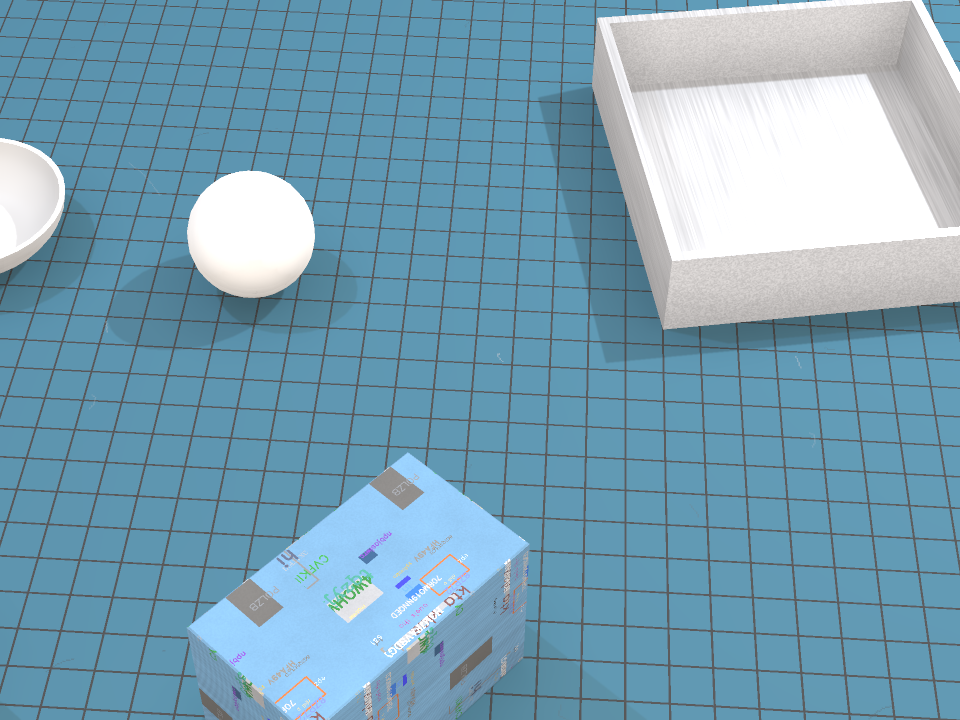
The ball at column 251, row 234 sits 34.1 in from the camera.
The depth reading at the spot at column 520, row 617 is 28.9 in.
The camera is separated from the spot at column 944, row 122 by 38.8 in.
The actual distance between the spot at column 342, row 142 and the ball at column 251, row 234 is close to 6.1 in.
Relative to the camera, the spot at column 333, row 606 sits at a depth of 26.6 in.
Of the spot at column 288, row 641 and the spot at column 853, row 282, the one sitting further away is the spot at column 853, row 282.
